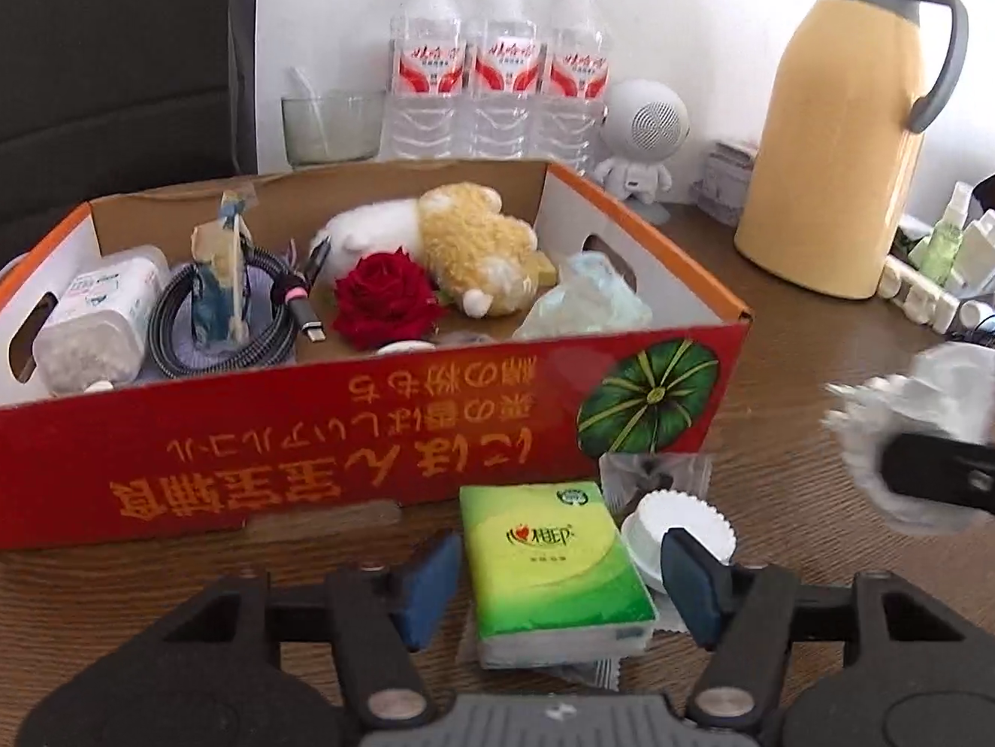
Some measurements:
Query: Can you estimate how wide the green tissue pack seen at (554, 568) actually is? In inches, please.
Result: 1.7 in
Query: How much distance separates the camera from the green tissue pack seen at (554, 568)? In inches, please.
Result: 5.6 in
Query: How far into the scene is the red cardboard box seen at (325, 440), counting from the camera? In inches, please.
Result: 6.5 in
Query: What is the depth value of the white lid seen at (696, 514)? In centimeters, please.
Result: 19.1 cm
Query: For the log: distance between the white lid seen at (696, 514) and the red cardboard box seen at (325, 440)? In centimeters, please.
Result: 12.7 cm
